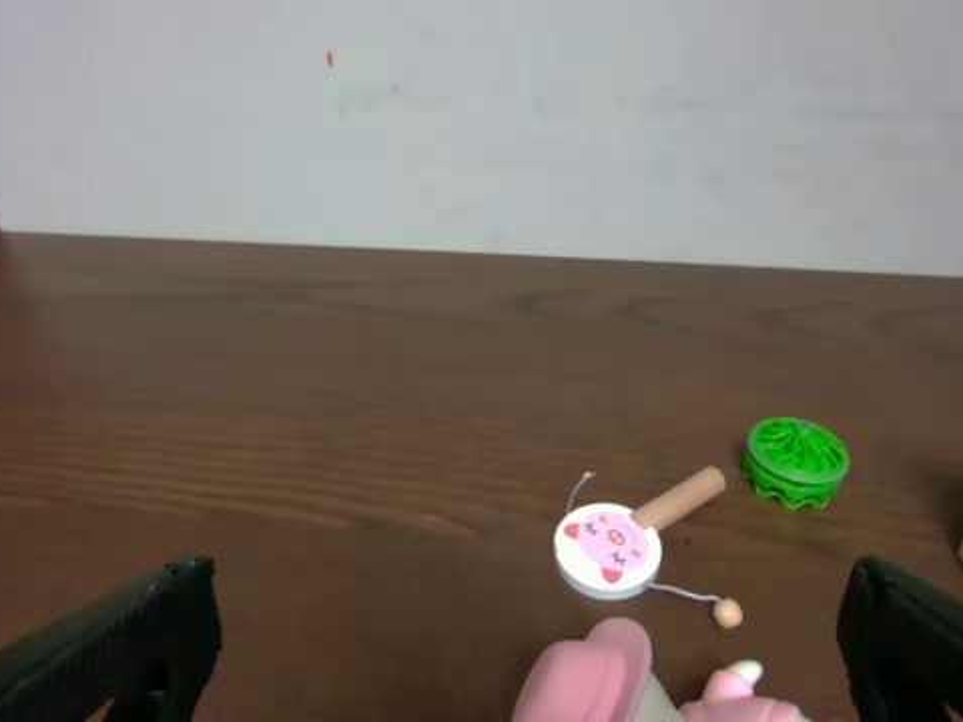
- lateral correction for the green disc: Right.
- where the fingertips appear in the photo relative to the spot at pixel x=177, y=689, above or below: Above.
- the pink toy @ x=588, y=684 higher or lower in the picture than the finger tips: Lower.
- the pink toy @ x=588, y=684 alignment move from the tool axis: 0.8 inches to the right, then 4.2 inches down.
